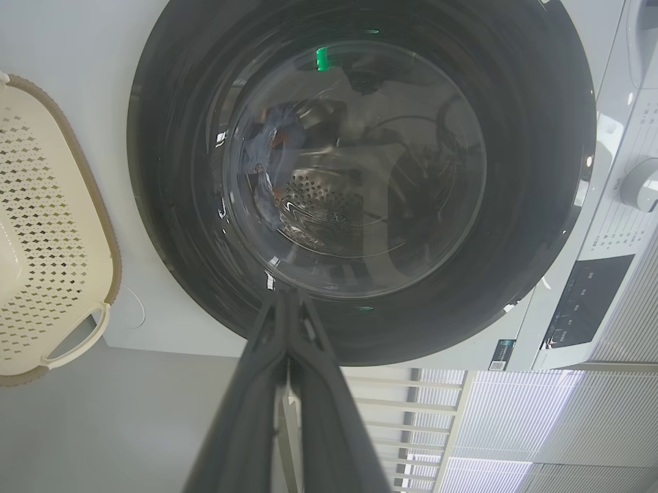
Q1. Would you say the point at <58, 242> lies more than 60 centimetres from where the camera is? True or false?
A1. False.

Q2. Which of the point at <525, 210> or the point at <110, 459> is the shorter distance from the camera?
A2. point at <525, 210>

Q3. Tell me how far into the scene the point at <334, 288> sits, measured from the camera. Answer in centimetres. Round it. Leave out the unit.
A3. 46

